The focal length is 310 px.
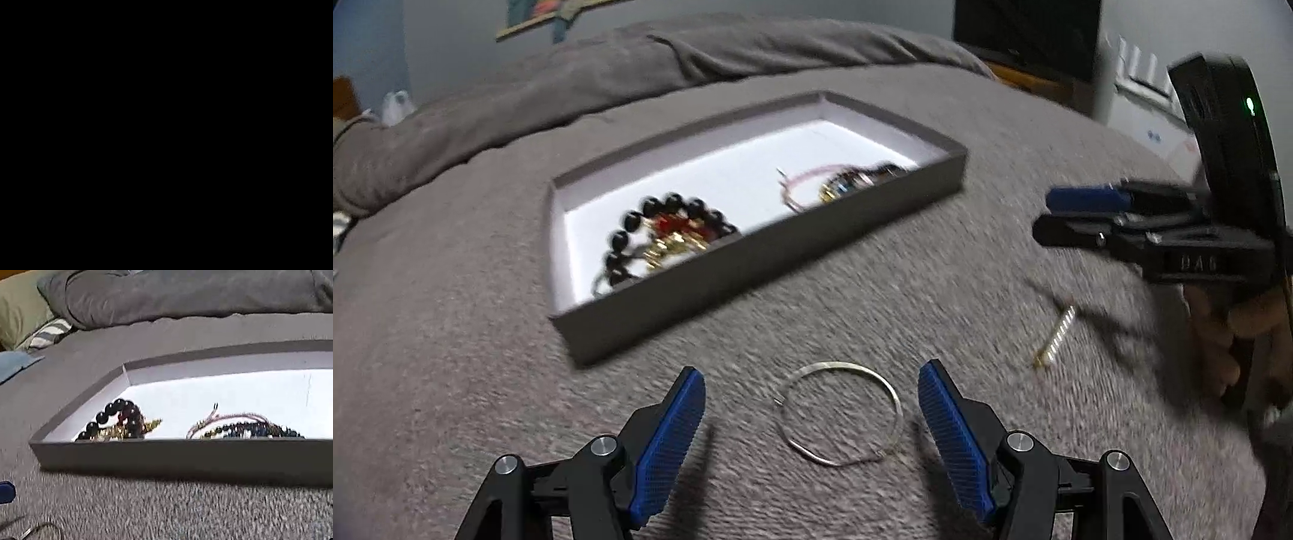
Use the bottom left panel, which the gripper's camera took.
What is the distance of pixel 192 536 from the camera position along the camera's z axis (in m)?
0.165

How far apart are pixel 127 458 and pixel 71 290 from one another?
1.166 meters

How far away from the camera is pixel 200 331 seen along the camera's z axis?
648mm

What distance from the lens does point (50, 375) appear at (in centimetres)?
70.6

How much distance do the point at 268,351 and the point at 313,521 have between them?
0.765 ft

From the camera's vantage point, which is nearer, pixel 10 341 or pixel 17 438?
pixel 17 438

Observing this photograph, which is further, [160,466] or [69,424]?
[69,424]

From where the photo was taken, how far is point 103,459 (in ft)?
0.822

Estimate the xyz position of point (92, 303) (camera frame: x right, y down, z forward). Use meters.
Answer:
(-0.296, -0.392, 1.135)

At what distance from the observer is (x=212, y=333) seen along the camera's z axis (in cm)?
60.6

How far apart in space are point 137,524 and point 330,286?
2.001 feet

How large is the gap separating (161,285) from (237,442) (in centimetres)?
86.9

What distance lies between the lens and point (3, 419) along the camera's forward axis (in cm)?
55.0

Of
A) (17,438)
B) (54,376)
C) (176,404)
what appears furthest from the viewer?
(54,376)

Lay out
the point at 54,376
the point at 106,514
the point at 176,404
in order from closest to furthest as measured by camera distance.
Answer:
the point at 106,514 → the point at 176,404 → the point at 54,376

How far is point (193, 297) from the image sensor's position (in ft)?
2.658

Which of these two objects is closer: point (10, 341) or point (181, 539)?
point (181, 539)

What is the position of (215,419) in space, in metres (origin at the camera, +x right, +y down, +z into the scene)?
(0.044, 0.013, 0.283)

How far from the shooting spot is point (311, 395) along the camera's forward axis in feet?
0.895

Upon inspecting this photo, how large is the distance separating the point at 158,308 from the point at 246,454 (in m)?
0.777

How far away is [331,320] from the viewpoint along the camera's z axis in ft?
1.734

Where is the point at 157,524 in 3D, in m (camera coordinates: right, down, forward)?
(-0.008, 0.073, 0.183)

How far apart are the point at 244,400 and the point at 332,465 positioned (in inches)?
5.84
